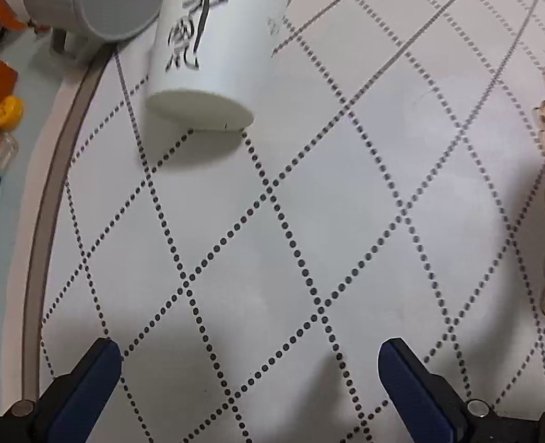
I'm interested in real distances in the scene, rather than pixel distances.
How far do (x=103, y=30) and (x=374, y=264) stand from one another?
0.211 metres

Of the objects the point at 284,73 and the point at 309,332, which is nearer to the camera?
the point at 309,332

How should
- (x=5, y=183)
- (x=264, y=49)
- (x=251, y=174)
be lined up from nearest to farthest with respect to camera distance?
(x=264, y=49) < (x=251, y=174) < (x=5, y=183)

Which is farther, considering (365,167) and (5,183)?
(5,183)

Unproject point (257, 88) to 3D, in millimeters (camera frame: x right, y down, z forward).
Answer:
(-6, -59, 134)

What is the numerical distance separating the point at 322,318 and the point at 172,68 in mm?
126

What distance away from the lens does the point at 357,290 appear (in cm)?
14.0

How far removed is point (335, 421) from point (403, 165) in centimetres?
12.9

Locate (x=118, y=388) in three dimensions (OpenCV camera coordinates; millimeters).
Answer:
(-83, 90, 142)

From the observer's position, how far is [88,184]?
0.550 ft

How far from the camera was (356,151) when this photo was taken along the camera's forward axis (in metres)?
0.153

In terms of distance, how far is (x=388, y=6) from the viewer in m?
0.171

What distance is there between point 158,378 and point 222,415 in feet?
0.123

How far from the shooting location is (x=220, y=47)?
115 millimetres

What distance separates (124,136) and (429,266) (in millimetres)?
179

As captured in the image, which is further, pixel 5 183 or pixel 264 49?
pixel 5 183

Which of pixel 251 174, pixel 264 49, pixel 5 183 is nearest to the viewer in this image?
pixel 264 49

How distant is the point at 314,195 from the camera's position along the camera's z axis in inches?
5.95

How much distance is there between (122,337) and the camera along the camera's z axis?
147mm

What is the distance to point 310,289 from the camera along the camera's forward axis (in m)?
0.143

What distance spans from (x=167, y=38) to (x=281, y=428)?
0.185 m

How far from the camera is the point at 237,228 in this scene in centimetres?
15.2

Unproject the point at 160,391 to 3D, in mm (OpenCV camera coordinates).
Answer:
(-57, 86, 140)
